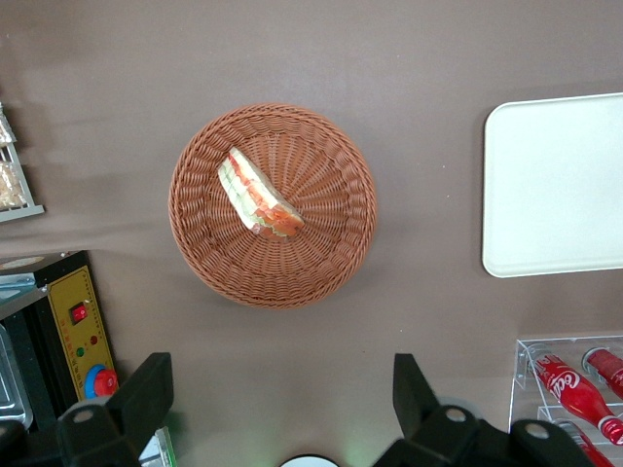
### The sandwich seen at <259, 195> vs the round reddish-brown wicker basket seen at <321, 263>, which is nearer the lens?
sandwich

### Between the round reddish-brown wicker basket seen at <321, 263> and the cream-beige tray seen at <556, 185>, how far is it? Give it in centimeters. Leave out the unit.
37.5

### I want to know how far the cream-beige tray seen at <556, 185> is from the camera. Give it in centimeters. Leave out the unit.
56.8

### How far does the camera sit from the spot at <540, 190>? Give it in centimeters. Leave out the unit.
57.1

